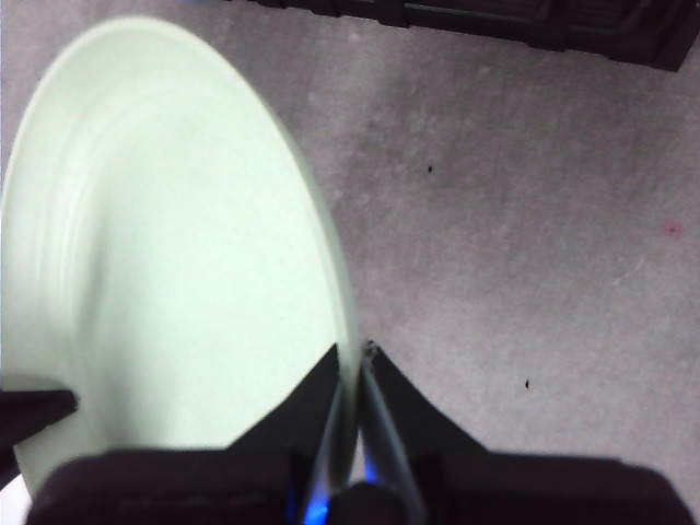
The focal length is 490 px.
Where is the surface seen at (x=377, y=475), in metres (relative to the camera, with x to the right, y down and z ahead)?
(0.004, 0.043, 0.100)

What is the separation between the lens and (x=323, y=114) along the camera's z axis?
0.40 metres

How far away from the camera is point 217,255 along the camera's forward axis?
18.2 cm

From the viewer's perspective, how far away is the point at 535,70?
0.34 metres

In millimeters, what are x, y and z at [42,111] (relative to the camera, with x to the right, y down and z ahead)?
(-125, -59, 195)

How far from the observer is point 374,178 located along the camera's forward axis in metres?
0.38

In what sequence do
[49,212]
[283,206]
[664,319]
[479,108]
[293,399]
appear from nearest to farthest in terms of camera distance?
[293,399], [283,206], [49,212], [664,319], [479,108]

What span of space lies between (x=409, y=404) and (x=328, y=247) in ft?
0.14

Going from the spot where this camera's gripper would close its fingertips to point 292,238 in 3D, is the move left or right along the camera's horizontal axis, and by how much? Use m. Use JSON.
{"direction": "left", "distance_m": 0.020}

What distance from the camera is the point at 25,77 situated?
1.745ft

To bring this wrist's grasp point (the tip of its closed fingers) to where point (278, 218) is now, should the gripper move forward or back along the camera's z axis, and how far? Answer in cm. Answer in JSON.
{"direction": "forward", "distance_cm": 2.1}

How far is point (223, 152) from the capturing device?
16.6cm

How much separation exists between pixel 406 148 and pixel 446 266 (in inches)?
3.71

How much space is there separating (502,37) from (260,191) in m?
0.26

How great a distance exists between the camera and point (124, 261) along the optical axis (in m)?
0.22

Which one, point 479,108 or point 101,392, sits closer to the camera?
point 101,392

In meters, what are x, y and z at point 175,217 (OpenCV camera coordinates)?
(-0.072, -0.017, 0.195)

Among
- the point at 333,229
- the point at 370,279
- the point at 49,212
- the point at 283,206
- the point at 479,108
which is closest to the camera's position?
the point at 333,229

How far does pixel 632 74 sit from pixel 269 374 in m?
0.30

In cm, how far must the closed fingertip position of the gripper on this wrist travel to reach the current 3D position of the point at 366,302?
24.8

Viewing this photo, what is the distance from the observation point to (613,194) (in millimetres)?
319

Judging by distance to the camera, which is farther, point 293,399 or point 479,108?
point 479,108

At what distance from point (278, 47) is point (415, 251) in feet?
0.68

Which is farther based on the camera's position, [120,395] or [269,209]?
[120,395]

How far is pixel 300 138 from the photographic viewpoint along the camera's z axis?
40.5 cm

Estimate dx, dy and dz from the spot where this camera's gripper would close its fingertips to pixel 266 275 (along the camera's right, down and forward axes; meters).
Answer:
(-0.031, -0.021, 0.031)

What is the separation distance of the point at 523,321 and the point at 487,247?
5.6 cm
